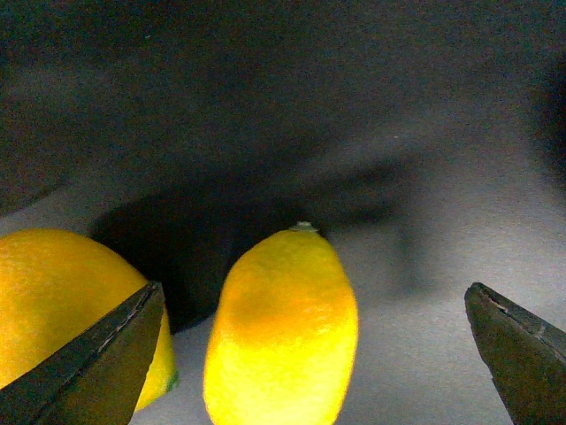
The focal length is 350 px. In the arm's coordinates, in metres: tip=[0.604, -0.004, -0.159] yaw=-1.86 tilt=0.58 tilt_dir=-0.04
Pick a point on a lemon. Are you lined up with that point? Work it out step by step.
Lemon: pixel (281, 350)
Spot straight below the gripper: (313, 289)
Offset right in the image ~ -0.008 m
Offset up in the image ~ -0.017 m
Image right, in the arm's axes = (cos(yaw), sin(yaw)) = (cos(-1.86), sin(-1.86)) = (-0.285, -0.958)
Image up, in the arm's axes = (-sin(yaw), cos(yaw)) = (0.958, -0.285)
Move = offset right * image right + offset up * image up = -0.008 * (-0.285, -0.958) + (-0.017) * (0.958, -0.285) = (-0.014, 0.013) m
Goal = tip + move = (0.604, -0.004) + (-0.014, 0.013) = (0.590, 0.009) m
Length of the move = sqrt((-0.014)**2 + 0.013**2) = 0.019 m
Lined up (within 0.02 m)? 0.019 < 0.02, so yes
